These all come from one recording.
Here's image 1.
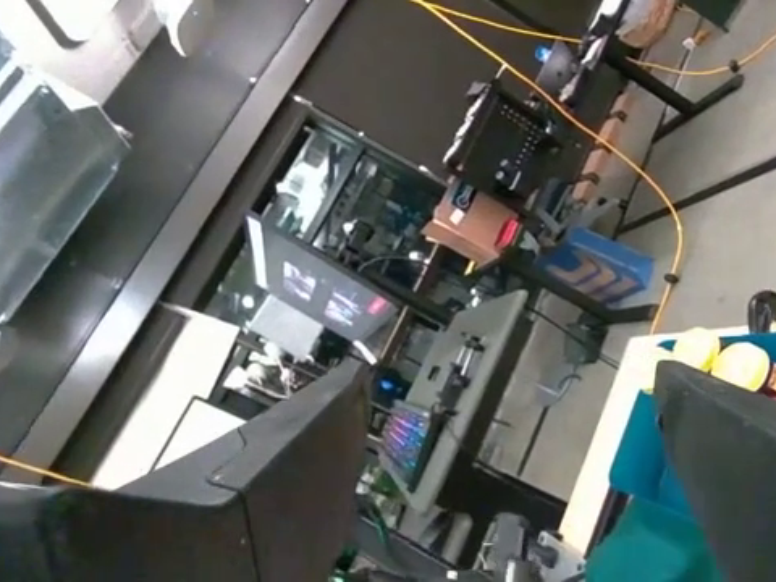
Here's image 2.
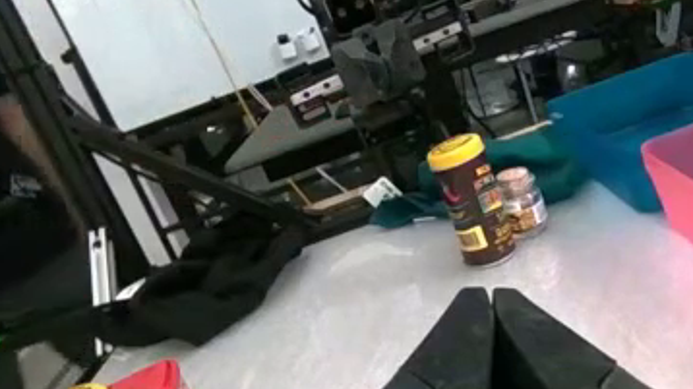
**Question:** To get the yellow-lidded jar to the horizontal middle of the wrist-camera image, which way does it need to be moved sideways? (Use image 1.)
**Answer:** Left

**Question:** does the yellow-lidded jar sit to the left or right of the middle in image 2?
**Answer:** Right

